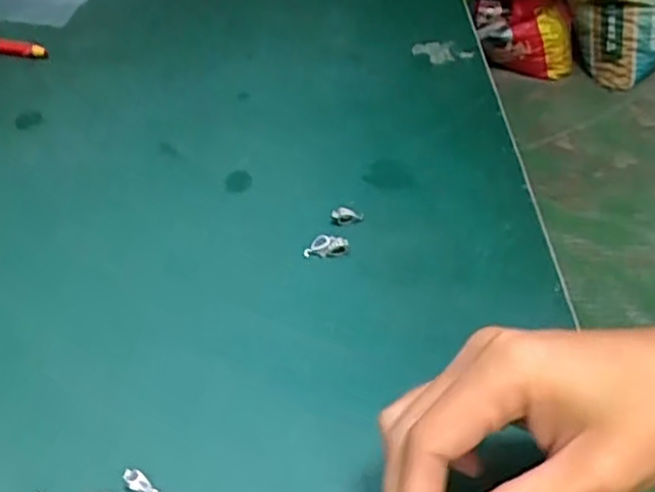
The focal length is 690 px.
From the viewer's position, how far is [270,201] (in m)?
0.420

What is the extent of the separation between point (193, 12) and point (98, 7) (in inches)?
3.50

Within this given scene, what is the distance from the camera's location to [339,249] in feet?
1.248

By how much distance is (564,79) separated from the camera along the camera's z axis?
1.965 meters

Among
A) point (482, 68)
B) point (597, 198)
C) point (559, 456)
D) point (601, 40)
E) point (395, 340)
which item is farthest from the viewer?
point (601, 40)

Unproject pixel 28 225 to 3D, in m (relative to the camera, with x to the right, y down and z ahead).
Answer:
(-0.182, -0.013, 0.419)

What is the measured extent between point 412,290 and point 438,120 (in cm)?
15.8

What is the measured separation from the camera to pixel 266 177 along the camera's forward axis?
0.437 m

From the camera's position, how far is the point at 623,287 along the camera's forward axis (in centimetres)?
132.4

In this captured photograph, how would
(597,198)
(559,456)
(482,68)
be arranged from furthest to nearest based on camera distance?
(597,198) > (482,68) > (559,456)

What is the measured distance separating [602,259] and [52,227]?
1.204 metres

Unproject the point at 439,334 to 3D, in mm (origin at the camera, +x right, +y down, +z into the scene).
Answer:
(56, 44, 346)

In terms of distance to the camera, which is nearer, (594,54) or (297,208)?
(297,208)

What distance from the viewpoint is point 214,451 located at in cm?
30.2

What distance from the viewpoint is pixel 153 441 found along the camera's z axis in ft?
0.990

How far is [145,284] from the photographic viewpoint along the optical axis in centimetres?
37.6

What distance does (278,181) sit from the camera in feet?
1.428

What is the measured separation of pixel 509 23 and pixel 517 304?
1789 millimetres

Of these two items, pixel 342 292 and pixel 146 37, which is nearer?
pixel 342 292

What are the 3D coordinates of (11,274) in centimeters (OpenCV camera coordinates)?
(-17.9, 1.6, 39.0)

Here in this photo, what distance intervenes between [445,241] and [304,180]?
0.340 ft

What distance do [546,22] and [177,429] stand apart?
1.920 meters

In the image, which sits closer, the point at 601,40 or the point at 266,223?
the point at 266,223
